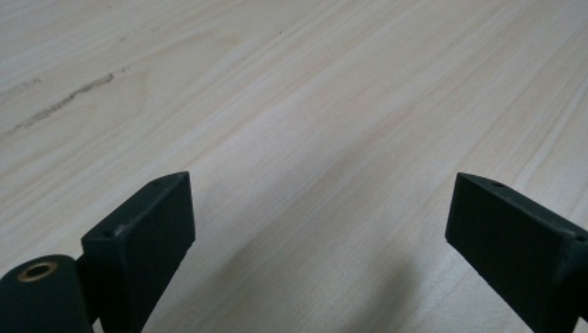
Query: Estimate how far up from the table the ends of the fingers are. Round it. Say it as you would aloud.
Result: Two centimetres
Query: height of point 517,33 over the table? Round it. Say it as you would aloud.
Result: Zero centimetres
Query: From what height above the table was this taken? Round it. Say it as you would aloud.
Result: Twelve centimetres
